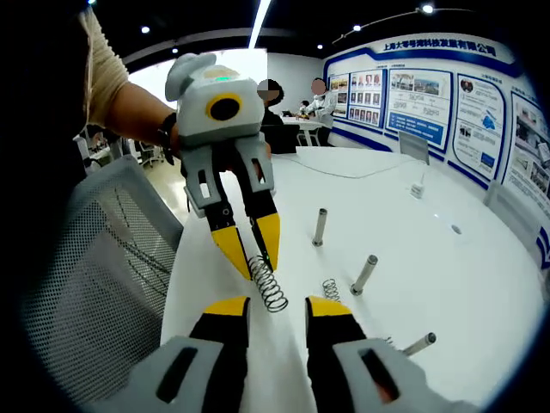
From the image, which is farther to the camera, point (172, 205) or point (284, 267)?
point (172, 205)

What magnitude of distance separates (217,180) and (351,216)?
0.264 meters

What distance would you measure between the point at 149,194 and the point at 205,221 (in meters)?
0.113

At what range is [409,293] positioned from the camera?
177mm

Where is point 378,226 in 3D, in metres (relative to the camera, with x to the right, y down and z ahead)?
(0.187, 0.026, 0.301)

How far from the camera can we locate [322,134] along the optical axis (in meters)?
2.321

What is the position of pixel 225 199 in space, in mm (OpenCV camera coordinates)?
(-44, -11, 147)

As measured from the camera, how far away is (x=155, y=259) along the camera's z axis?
0.231 m

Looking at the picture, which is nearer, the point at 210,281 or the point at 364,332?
the point at 364,332

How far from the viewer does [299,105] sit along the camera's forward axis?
398.6cm

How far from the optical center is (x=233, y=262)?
0.135 m

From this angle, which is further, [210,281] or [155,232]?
[155,232]

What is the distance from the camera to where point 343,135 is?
138.42 inches

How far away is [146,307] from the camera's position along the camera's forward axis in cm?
17.8

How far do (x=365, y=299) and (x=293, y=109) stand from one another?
15.445 feet

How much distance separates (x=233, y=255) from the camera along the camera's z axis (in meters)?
0.134

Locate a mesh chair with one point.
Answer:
[103,284]

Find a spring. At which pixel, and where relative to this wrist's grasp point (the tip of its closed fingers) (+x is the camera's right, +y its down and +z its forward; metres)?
[329,288], offset (0.058, 0.029, 0.073)

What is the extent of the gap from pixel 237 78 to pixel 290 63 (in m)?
4.913
